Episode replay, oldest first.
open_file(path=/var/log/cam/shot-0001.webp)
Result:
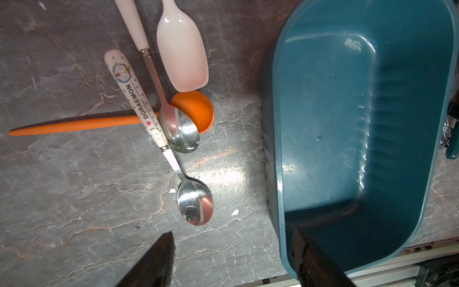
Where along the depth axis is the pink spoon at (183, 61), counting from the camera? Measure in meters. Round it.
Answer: 0.15 m.
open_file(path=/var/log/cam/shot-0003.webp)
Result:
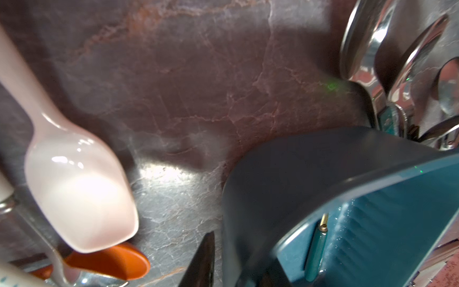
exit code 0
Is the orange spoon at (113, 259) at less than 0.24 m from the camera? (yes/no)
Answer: Yes.
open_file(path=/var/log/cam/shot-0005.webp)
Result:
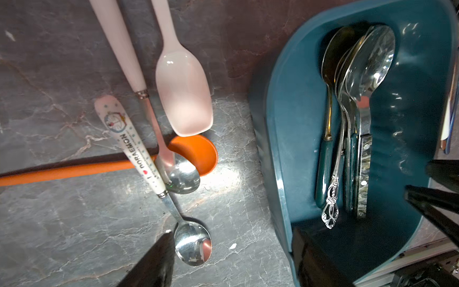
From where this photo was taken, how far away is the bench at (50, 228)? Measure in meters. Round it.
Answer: 0.16 m.
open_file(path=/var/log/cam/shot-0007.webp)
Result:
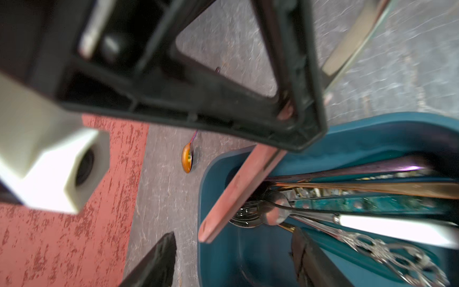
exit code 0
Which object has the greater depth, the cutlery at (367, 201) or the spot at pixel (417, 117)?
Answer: The cutlery at (367, 201).
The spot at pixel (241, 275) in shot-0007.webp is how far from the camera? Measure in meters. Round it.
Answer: 0.23 m.
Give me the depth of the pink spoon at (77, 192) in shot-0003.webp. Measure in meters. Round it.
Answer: 0.09 m.
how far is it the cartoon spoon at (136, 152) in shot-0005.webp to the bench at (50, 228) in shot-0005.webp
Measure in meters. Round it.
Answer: 0.10 m.
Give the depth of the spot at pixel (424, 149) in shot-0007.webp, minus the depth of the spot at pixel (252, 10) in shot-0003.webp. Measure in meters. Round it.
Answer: 0.05 m.
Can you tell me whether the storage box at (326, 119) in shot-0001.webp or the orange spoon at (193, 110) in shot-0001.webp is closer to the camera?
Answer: The orange spoon.
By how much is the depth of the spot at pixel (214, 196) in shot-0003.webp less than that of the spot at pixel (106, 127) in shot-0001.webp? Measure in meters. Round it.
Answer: 0.04 m.
